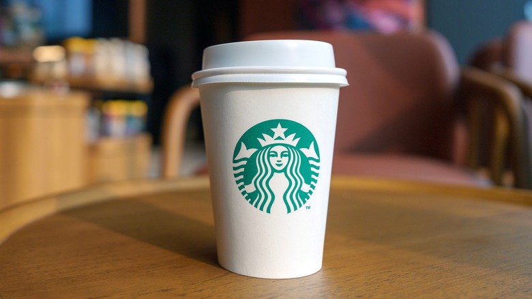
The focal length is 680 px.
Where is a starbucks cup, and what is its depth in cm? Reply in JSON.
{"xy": [270, 151], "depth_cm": 40.6}
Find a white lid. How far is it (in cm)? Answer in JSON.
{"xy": [270, 63], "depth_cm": 39.8}
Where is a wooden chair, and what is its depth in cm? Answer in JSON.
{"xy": [400, 110], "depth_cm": 126.5}
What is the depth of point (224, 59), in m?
0.41
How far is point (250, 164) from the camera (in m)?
0.41
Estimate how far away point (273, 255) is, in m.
0.42
